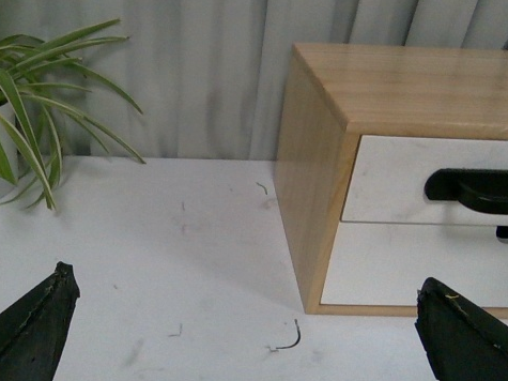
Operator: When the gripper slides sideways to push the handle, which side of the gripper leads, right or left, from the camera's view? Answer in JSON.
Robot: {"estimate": "right"}
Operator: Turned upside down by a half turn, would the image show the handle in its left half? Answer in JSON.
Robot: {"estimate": "yes"}
